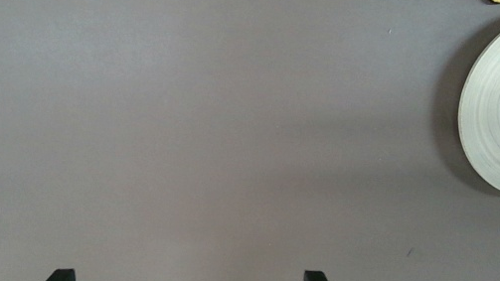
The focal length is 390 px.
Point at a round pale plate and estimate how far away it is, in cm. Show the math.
Location: (494, 99)
Opposite edges: (493, 40), (493, 186)
Size in the image = 186 - 40 = 146 px
Actual size ≈ 22.9 cm
Distance = focal length · actual size / size in the image = 390 · 22.9 / 146 = 61.2 cm
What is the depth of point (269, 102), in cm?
62.1
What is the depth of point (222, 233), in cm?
66.6
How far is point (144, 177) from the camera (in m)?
0.650
